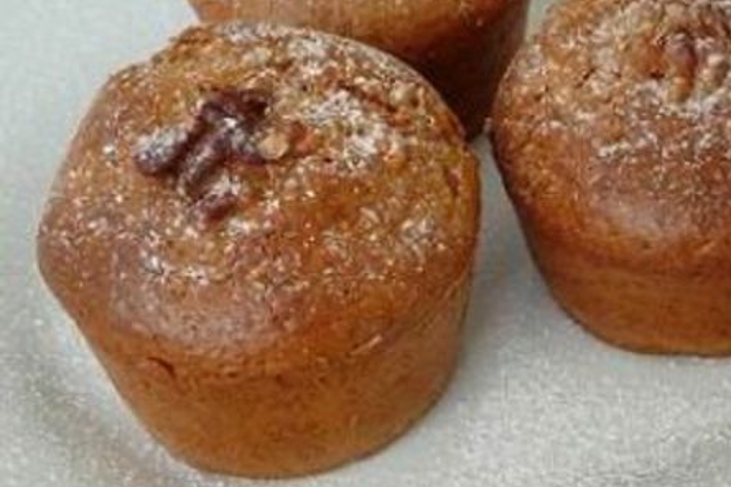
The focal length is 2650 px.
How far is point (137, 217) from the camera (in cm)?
41.7
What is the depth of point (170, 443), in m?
0.44
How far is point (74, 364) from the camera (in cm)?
45.2
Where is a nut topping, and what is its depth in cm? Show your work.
Position in the image: (211, 150)
Opposite edges: (176, 181), (267, 97)
Size in pixels = sqrt((267 - 176)^2 + (181 - 97)^2) = 124 px
Physical size: about 1.9 cm
Distance = focal length * physical size / size in pixels = 2650 * 1.9 / 124 = 40.6 cm
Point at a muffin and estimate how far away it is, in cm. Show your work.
Position in the image: (265, 245)
Opposite edges: (216, 25), (321, 469)
Size in pixels = sqrt((321 - 216)^2 + (469 - 25)^2) = 456 px
Physical size: about 7.3 cm
Distance = focal length * physical size / size in pixels = 2650 * 7.3 / 456 = 42.4 cm
